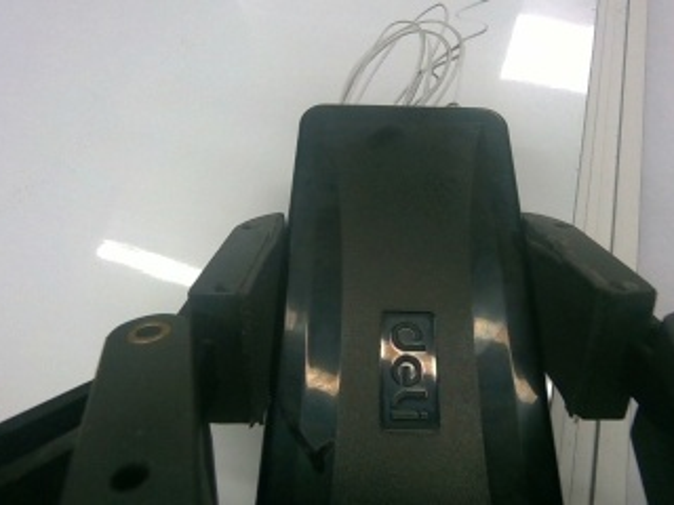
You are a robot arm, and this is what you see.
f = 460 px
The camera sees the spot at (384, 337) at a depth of 7.9 centimetres.
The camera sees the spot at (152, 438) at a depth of 5.1 centimetres.
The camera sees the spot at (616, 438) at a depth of 9.7 centimetres.
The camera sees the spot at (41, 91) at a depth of 16.4 centimetres.
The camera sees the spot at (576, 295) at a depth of 7.3 centimetres.
